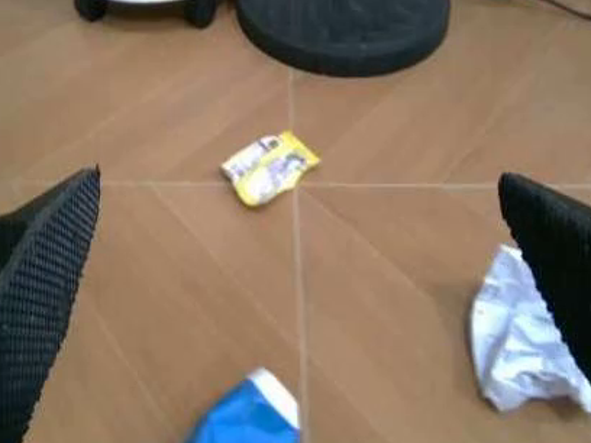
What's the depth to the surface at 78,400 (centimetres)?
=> Looks like 48 centimetres.
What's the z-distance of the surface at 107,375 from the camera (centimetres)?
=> Somewhere near 50 centimetres.
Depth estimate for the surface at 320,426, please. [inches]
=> It's roughly 19 inches from the lens.
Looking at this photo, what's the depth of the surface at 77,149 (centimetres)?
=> Roughly 69 centimetres.
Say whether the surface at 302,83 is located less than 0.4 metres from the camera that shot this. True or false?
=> false
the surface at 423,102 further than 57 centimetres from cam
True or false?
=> true
